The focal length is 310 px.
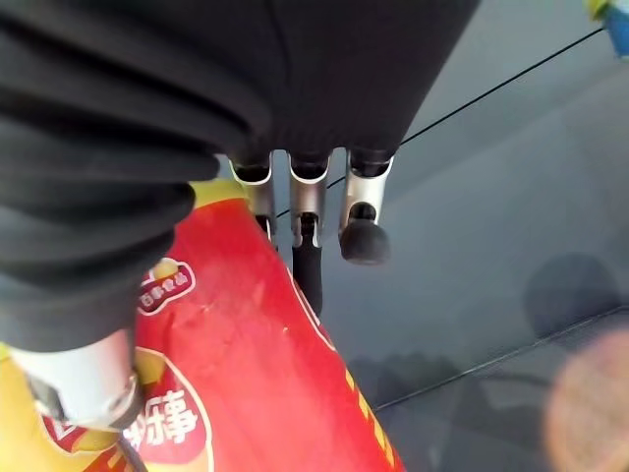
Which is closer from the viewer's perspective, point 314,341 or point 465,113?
point 314,341

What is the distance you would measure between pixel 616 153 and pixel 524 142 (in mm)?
69

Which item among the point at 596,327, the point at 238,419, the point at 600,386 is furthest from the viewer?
the point at 596,327

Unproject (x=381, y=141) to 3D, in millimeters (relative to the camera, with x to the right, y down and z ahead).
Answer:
(24, -32, 90)

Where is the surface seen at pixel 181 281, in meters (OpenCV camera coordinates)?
(-0.037, 0.010, 0.099)

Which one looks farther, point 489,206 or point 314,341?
point 489,206

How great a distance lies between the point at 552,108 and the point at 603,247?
12.1cm

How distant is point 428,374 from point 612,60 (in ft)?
0.966

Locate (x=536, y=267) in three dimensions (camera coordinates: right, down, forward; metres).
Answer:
(0.204, 0.014, 0.265)

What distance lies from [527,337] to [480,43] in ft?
0.819

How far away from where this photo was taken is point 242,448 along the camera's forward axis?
8.7cm

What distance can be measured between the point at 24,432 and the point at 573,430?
282mm

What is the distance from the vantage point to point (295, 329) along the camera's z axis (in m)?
0.102

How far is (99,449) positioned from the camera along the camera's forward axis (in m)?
0.124

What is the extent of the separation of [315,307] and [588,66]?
282mm

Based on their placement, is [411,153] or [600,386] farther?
[411,153]

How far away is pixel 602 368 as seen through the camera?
0.210 meters

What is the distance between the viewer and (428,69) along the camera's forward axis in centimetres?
6.0

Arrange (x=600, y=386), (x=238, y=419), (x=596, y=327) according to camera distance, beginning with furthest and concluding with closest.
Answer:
(x=596, y=327), (x=600, y=386), (x=238, y=419)

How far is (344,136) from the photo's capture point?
8.7 cm

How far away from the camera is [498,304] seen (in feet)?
0.905

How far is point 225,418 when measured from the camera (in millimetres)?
89

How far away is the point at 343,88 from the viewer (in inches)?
2.51
